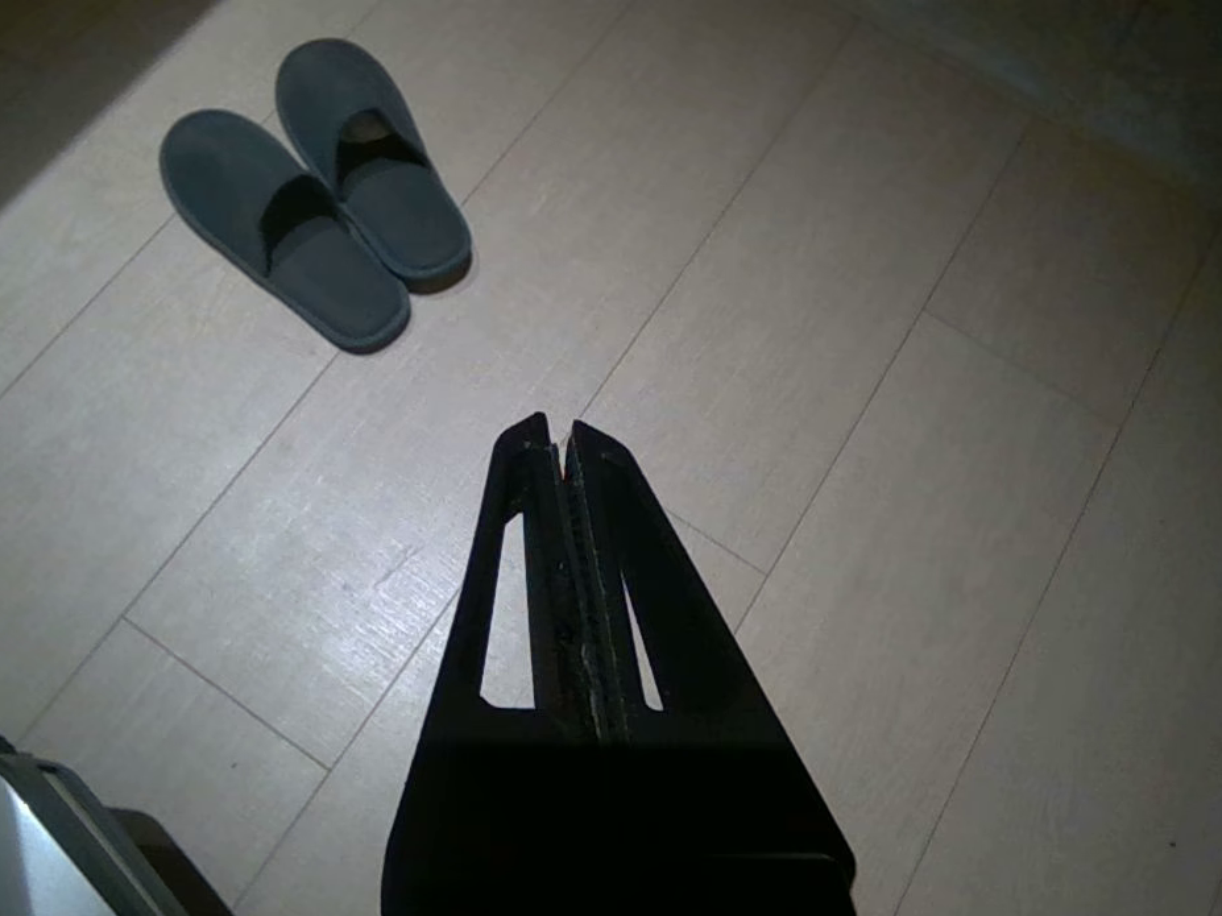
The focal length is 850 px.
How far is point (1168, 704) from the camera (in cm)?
68.3
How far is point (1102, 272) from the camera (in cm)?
80.1
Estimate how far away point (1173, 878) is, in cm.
64.2
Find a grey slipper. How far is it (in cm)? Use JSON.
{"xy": [253, 202], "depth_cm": 68.9}
